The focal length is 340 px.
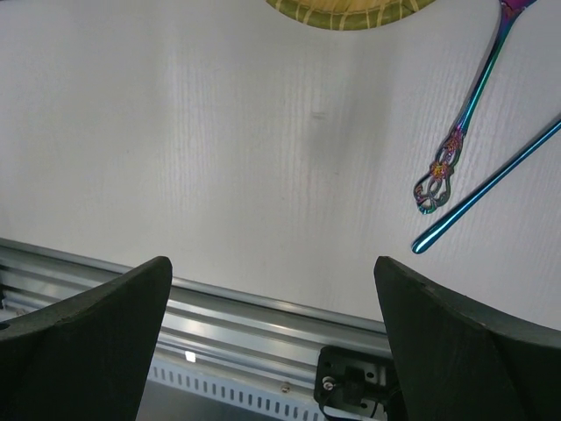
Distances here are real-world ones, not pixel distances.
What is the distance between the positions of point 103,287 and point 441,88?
0.233 m

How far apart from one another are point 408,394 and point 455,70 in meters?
0.205

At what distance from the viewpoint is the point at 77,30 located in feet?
0.924

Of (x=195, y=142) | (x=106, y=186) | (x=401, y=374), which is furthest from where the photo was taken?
(x=106, y=186)

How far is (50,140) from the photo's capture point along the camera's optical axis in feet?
1.087

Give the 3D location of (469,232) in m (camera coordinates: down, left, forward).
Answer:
(0.015, -0.145, 0.261)

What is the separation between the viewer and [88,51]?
0.939ft

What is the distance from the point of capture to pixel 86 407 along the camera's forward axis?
0.271 feet

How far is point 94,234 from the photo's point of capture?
0.363m

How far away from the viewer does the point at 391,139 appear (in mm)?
252

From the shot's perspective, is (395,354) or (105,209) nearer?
(395,354)

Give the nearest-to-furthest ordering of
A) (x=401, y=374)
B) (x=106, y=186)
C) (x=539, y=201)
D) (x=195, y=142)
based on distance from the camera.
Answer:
(x=401, y=374), (x=539, y=201), (x=195, y=142), (x=106, y=186)

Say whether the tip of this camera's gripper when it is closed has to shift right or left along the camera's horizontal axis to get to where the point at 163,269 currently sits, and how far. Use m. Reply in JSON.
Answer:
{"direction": "left", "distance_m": 0.043}

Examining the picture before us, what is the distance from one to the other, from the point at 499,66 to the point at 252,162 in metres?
0.184

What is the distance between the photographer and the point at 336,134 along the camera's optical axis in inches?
10.24

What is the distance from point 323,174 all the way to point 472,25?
0.451 feet

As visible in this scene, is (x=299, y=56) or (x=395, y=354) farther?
(x=299, y=56)

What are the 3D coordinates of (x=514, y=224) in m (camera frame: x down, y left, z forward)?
(0.008, -0.172, 0.250)

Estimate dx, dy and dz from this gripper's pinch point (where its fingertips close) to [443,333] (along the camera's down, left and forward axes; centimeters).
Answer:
(1.1, -4.6, -6.1)

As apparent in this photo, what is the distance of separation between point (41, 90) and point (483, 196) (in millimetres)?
388

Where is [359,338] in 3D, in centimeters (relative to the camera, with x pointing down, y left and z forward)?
(11.7, -7.4, 32.1)

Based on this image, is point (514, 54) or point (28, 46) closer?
point (514, 54)

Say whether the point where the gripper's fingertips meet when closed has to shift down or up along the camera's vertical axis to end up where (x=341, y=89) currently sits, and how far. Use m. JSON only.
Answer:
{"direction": "up", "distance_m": 0.110}

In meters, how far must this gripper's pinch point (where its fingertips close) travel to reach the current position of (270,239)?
0.160

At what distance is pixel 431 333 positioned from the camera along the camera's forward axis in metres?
0.095

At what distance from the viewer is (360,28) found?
8.32 inches

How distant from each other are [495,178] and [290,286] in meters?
0.189
